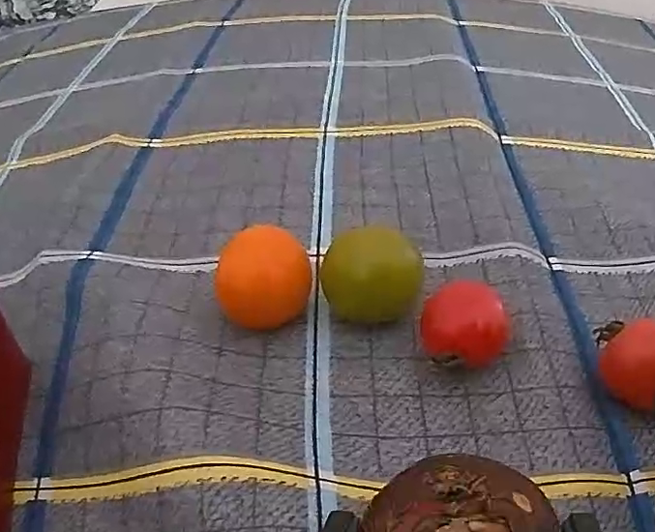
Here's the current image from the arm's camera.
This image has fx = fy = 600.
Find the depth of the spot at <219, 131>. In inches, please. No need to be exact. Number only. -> 14
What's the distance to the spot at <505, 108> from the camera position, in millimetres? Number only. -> 361
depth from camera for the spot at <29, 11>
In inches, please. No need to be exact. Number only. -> 27
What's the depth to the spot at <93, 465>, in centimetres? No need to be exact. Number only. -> 18
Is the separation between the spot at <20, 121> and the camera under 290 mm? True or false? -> False.
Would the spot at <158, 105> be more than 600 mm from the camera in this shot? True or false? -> False.
